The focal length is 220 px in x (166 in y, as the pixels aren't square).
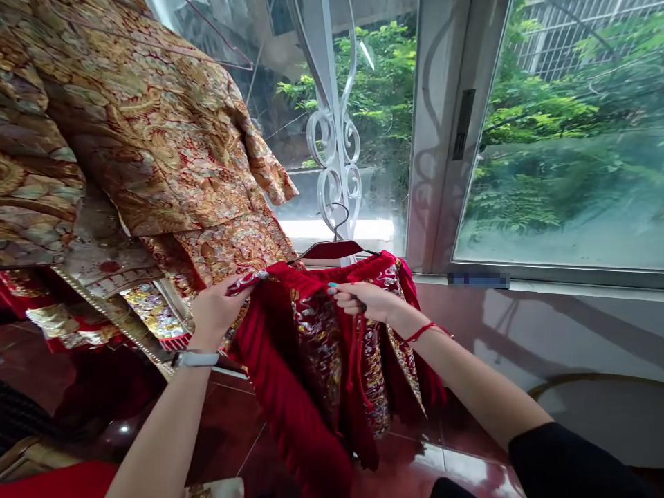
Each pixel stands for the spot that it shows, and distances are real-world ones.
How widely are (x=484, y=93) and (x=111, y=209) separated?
0.805 meters

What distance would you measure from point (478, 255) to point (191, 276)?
84.4cm

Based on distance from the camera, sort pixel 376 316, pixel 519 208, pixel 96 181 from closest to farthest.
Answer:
pixel 376 316, pixel 96 181, pixel 519 208

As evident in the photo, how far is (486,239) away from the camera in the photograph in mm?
710

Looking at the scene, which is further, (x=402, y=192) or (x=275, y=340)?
(x=402, y=192)

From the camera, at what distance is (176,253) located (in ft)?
1.499

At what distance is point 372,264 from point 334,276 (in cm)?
8.5

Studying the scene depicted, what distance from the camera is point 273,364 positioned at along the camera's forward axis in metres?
0.400

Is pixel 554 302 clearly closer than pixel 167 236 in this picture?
No

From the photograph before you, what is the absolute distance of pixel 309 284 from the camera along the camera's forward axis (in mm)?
368

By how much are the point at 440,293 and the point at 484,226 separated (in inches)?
60.90

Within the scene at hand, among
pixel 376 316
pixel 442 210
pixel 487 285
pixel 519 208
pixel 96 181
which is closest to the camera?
pixel 376 316

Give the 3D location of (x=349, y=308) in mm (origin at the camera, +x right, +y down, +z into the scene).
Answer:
(26, 118, 335)

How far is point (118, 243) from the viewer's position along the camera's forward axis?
43.5 cm

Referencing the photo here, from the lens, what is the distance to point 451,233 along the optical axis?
70.5 cm

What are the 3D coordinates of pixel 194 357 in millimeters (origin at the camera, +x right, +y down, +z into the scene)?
(-179, 186, 293)

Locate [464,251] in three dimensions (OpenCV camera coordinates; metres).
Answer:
(0.456, 0.010, 0.758)

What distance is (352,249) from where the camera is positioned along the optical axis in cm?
42.0

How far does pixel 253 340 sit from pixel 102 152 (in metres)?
0.451

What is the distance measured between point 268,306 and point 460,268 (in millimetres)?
695

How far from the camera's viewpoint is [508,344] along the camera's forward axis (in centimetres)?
88.6

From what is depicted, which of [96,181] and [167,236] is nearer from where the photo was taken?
[96,181]

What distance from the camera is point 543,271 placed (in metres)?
0.715
